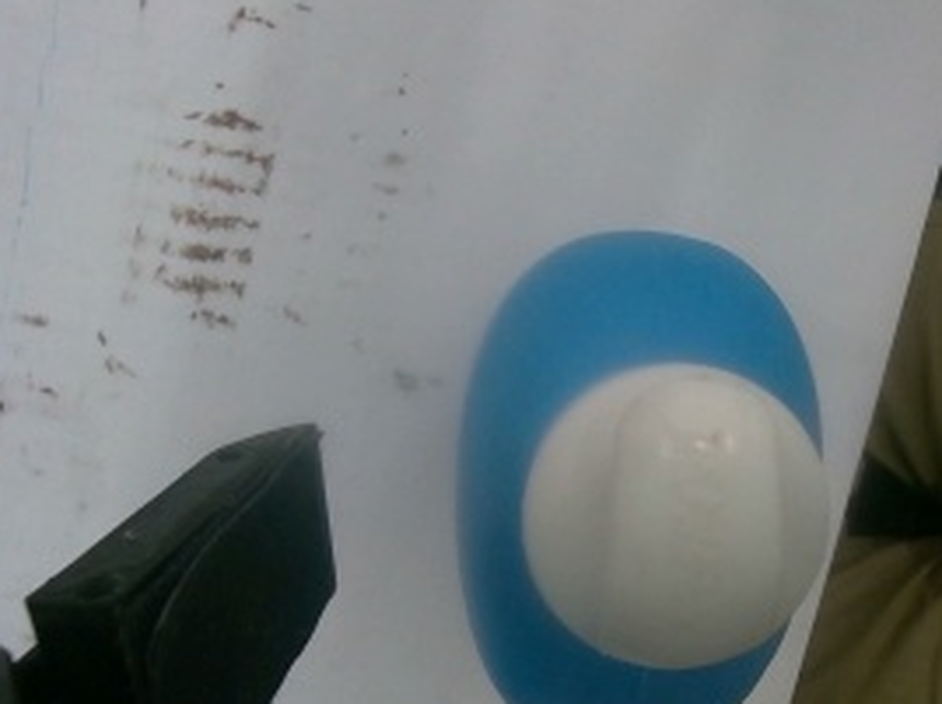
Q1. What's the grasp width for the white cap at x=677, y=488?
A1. 3.2 cm

